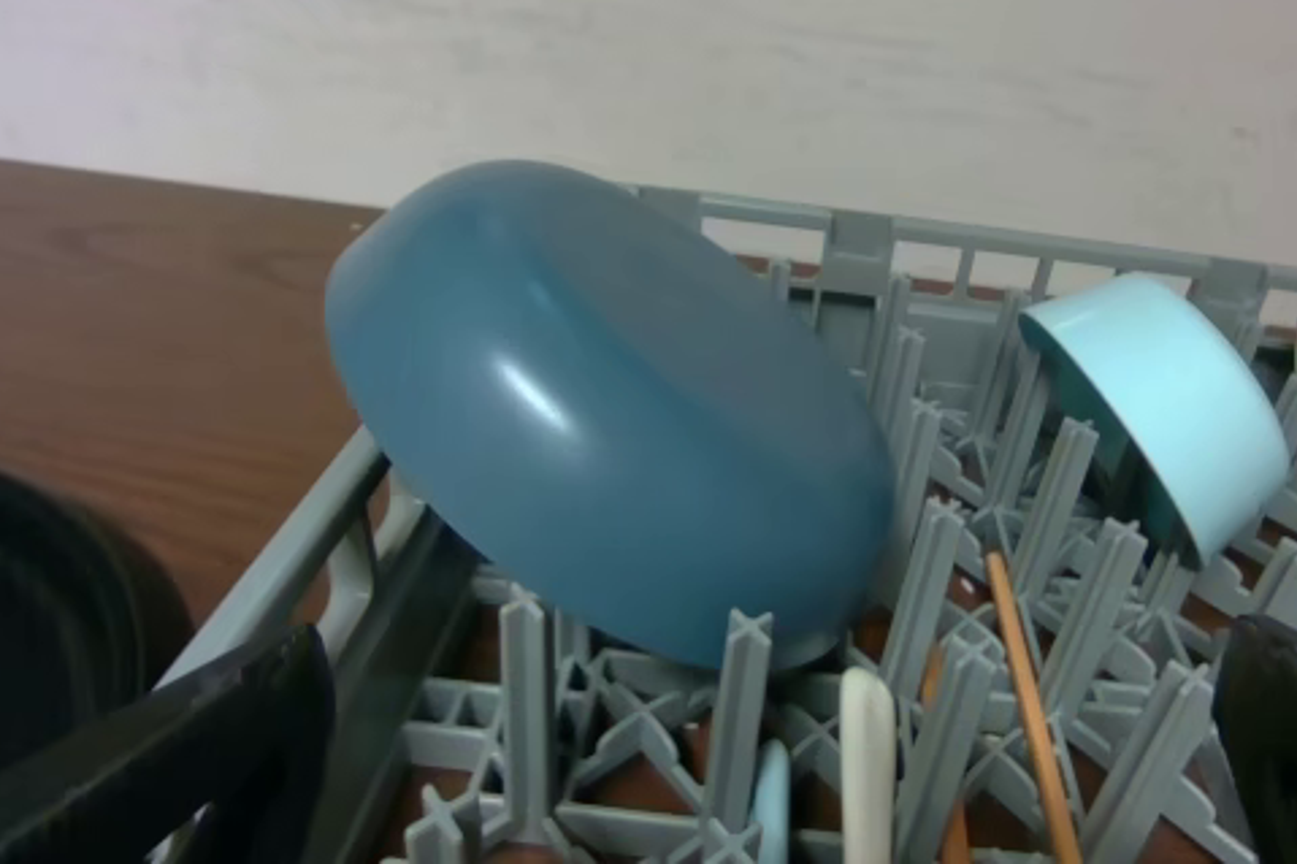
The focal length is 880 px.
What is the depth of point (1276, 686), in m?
0.08
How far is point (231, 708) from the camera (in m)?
0.08
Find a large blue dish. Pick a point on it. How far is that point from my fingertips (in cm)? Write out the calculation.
Where the fingertips would meet: at (769, 695), depth: about 9.5 cm
Large blue dish: at (613, 413), depth: about 21.1 cm
Ahead = object depth - fingertip depth = 21.1 - 9.5 = 11.6 cm
Right of the fingertips: about -3.8 cm
Down from the fingertips: about -2.5 cm
Total distance = sqrt(ahead^2 + right^2 + down^2) = sqrt(11.6^2 + (-3.8)^2 + (-2.5)^2) = 12.5 cm
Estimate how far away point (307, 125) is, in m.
0.58
